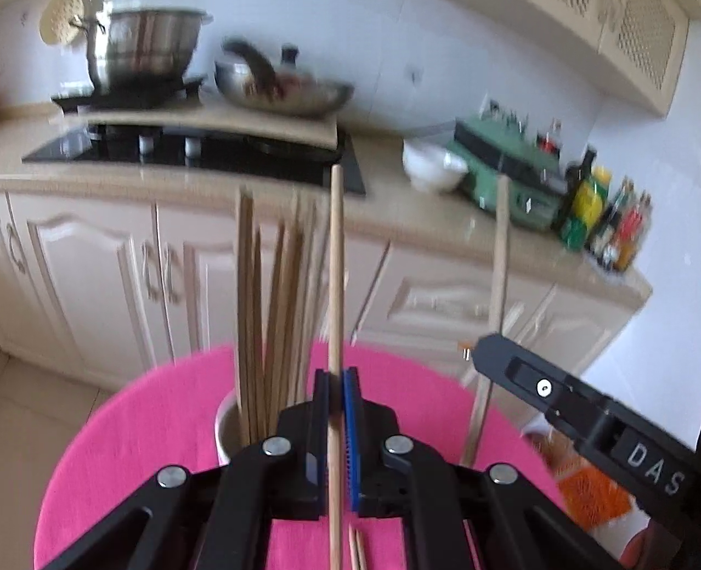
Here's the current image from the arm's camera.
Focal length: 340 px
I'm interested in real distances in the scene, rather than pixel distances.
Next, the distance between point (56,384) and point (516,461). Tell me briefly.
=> Roughly 52.0 in in a straight line.
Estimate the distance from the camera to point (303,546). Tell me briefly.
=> 8.9 in from the camera.
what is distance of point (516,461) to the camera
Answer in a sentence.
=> I'd estimate 13.7 in.
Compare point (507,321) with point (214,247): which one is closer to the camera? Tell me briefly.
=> Should be point (214,247).
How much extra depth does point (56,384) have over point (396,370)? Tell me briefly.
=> Roughly 15.2 in.
